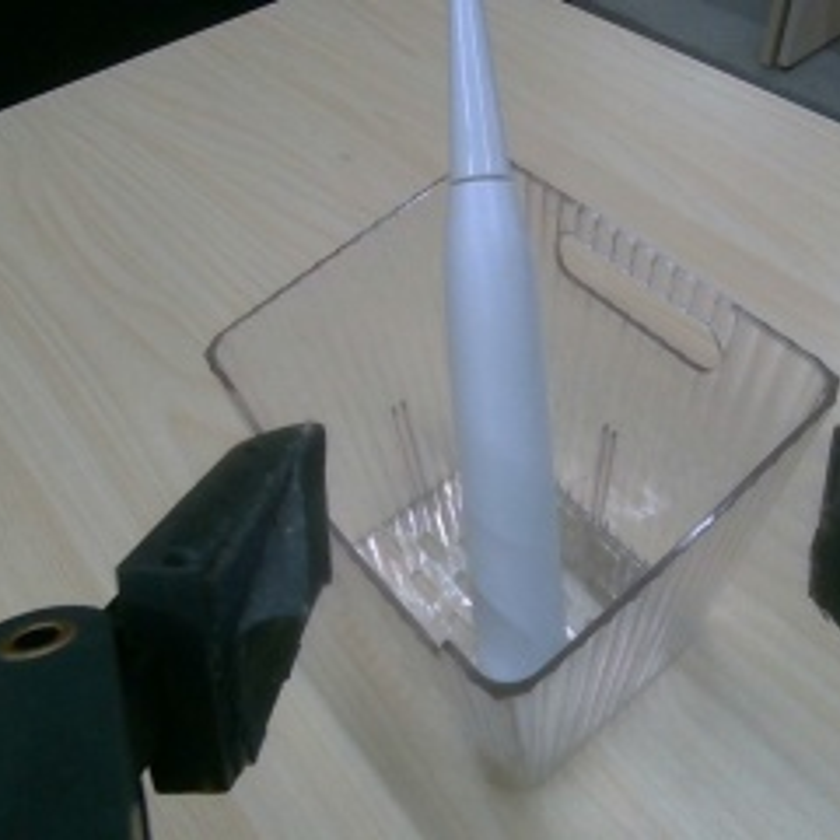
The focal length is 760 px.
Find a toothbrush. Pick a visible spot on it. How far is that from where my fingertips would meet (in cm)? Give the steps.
Where the fingertips would meet: pixel (562, 464), depth: about 11.2 cm
Toothbrush: pixel (495, 435), depth: about 18.1 cm
Forward = object depth - fingertip depth = 18.1 - 11.2 = 6.9 cm
Right of the fingertips: about -1.1 cm
Down from the fingertips: about -0.3 cm
Distance = sqrt(forward^2 + right^2 + down^2) = sqrt(6.9^2 + (-1.1)^2 + (-0.3)^2) = 7.0 cm
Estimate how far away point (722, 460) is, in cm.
18.5
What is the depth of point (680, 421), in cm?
19.0
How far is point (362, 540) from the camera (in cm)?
25.2
